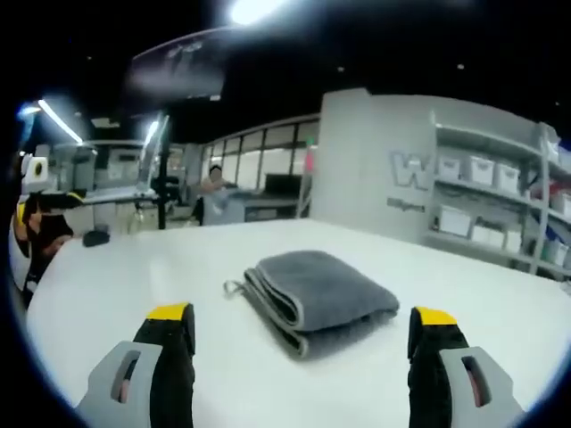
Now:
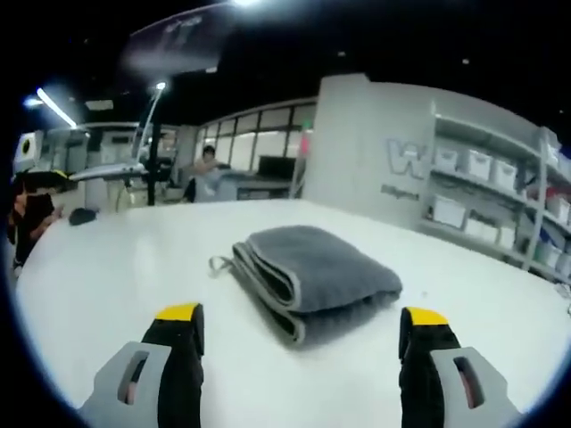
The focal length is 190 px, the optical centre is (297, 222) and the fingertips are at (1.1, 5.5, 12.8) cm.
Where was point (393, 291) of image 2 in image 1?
[390, 309]
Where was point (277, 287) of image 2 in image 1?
[284, 310]
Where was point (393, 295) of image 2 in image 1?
[391, 313]
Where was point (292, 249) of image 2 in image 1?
[297, 274]
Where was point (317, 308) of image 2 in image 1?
[319, 327]
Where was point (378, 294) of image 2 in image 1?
[376, 313]
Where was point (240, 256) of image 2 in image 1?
[251, 281]
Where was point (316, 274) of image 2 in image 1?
[318, 296]
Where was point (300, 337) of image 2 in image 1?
[304, 353]
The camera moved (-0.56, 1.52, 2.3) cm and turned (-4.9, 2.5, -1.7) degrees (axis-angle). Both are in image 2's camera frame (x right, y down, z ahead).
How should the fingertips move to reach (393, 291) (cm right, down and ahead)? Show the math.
Match in image 1: (390, 309)
Lens distortion: too large to triangulate
Depth ≈ 20.1 cm
Right of the camera ≈ 11.8 cm
Down from the camera ≈ 8.5 cm
From the fingertips = (right, down, depth) - fingertips = (11.8, 8.5, 20.1) - (1.1, 5.5, 12.8) = (10.7, 3.0, 7.3) cm
Between the fingers? no
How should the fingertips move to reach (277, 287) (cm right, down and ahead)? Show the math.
Match in image 1: (284, 310)
Lens distortion: small
Without the rotation = (284, 310) rotated by (4.9, -2.5, 1.7) degrees = (274, 291)
Disparity in y = 291 - 287 = 4 px, too small to triangulate
Depth ≈ 17.1 cm
Right of the camera ≈ -2.0 cm
Down from the camera ≈ 6.2 cm
From the fingertips = (right, down, depth) - fingertips = (-2.0, 6.2, 17.1) - (1.1, 5.5, 12.8) = (-3.1, 0.7, 4.3) cm
Between the fingers? no
